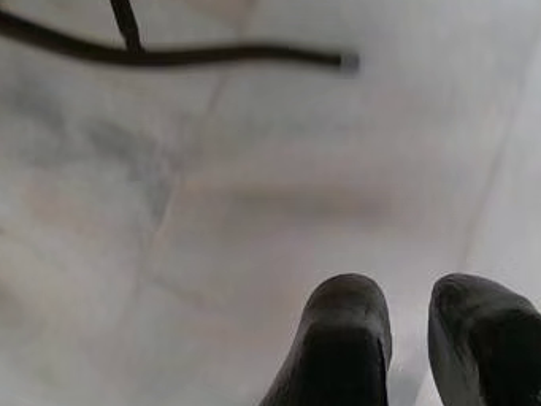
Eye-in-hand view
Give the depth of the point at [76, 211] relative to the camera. 0.757 m.
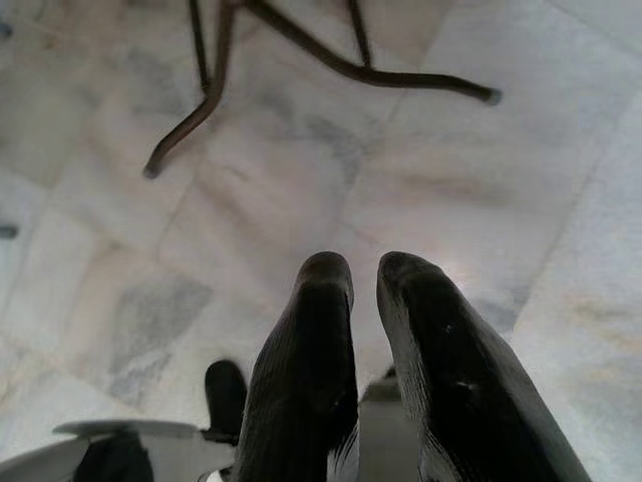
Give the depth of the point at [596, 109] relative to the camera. 0.657 m.
